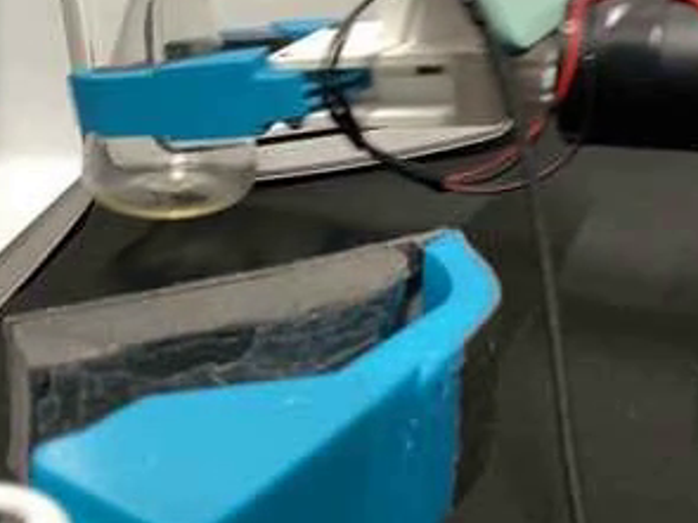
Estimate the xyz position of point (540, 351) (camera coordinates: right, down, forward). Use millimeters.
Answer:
(82, 38, 462)

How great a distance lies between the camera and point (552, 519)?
0.37 meters

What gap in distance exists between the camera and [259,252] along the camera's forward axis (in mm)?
554

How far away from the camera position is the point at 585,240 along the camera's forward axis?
55.2 centimetres

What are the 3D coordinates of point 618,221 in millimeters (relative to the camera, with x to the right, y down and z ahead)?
(143, -22, 569)

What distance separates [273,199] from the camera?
2.010ft

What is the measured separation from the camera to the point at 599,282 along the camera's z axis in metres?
0.51

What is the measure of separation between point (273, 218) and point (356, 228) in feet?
0.16

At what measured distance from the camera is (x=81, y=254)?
559mm

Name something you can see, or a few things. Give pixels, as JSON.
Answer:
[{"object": "flask", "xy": [166, 36]}]

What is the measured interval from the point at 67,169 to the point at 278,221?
0.405 feet

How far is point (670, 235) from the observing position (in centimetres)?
55.3

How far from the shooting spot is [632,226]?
0.56 meters
